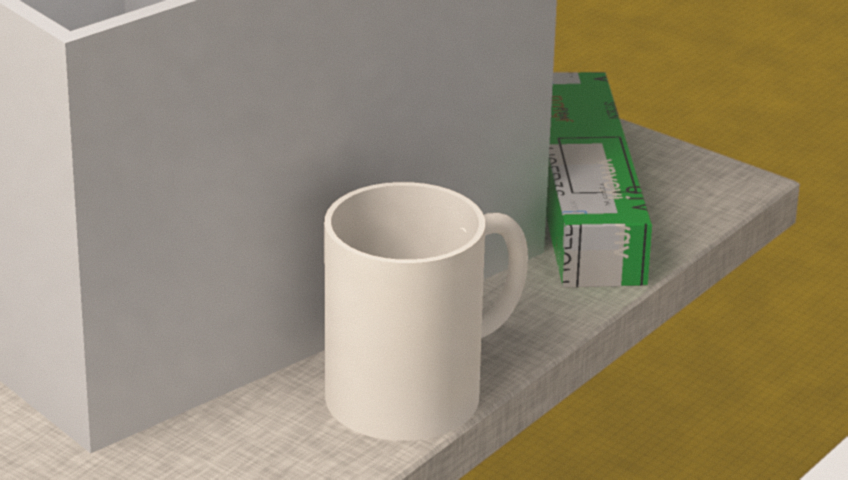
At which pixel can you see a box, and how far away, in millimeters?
[594,188], 1339 millimeters

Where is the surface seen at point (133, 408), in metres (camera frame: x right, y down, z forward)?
(-0.141, 0.082, 1.192)

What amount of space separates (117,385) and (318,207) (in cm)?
13.5

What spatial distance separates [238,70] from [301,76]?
0.04 m

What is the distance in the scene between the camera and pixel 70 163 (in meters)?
1.10

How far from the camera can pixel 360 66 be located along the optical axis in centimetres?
120.1

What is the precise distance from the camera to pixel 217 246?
118.5 cm

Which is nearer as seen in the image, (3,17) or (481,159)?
(3,17)

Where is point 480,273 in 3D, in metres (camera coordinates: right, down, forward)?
(0.027, 0.016, 1.181)

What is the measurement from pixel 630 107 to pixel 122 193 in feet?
6.26

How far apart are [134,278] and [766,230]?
0.42 m

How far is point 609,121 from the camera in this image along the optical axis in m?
1.41

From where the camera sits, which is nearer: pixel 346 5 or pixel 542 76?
pixel 346 5

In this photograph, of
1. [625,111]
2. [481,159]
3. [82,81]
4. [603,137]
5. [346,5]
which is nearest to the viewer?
[82,81]

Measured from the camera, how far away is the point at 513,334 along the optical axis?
1283mm

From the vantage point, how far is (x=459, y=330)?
1179 millimetres

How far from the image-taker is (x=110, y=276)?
1.15 m

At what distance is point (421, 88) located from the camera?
123.6 cm
